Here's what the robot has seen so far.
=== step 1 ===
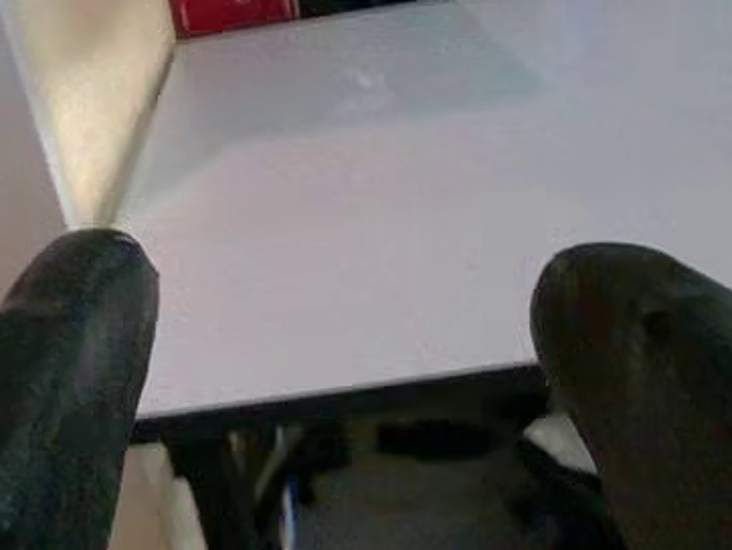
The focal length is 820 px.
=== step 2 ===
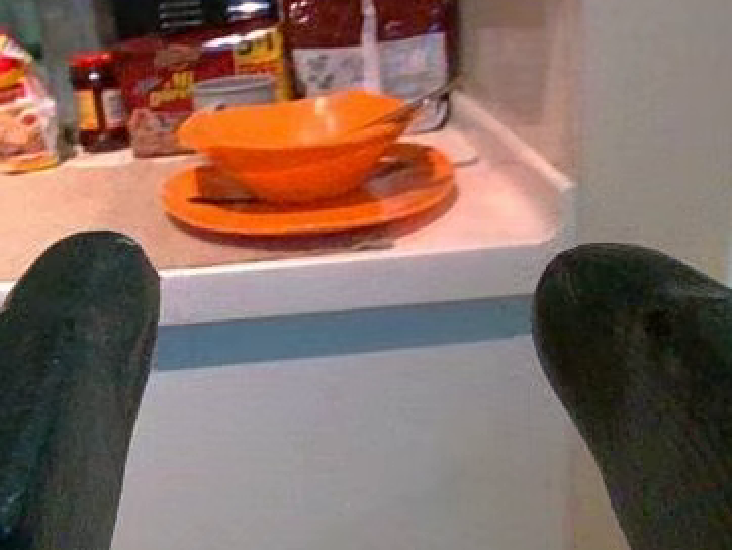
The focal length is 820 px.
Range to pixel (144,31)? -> about 99.7 centimetres
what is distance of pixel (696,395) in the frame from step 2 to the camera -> about 7.6 centimetres
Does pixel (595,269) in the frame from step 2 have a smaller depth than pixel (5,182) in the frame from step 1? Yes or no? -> yes
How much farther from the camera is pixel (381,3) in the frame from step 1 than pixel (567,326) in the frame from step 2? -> 90.4 centimetres
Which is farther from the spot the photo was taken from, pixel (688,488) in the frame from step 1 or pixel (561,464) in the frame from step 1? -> pixel (561,464) in the frame from step 1
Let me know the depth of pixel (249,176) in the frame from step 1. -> about 52.4 centimetres
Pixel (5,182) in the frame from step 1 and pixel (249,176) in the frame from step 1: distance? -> about 15.2 centimetres
